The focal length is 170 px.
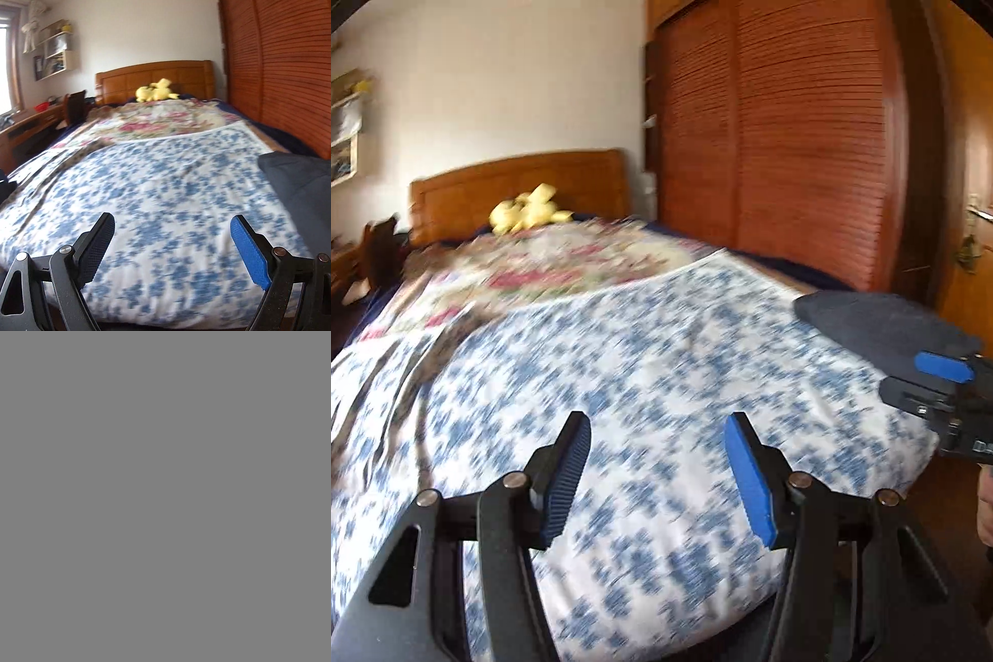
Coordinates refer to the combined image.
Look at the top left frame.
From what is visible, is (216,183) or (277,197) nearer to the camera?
(277,197)

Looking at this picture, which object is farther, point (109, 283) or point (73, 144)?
point (73, 144)

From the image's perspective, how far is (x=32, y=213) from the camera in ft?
1.368

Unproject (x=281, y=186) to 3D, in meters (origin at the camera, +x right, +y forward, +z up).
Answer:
(0.266, 0.325, -0.049)

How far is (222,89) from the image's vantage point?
1950mm

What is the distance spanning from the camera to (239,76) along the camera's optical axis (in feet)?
4.153

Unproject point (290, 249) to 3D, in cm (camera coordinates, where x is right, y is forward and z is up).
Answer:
(22.6, 22.1, -15.3)

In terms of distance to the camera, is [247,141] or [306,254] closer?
[306,254]

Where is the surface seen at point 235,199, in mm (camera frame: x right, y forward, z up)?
(184, 418, -90)

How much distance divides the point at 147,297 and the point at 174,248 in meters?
0.112

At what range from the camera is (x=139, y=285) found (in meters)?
0.235

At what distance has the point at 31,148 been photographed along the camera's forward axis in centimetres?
134.5

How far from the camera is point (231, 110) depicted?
1.268 meters

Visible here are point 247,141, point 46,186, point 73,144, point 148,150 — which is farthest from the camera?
point 73,144

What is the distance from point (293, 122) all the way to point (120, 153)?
87.5cm

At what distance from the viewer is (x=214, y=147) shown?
70.9 centimetres

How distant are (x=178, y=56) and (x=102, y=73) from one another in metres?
0.974

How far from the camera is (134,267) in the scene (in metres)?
0.266

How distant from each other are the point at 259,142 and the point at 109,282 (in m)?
0.701

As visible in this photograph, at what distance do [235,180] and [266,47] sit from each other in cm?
90.4

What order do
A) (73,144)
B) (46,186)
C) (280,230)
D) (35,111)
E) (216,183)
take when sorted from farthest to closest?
(35,111)
(73,144)
(46,186)
(216,183)
(280,230)

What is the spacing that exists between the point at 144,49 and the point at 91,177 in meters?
1.867

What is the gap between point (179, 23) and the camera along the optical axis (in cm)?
157.2
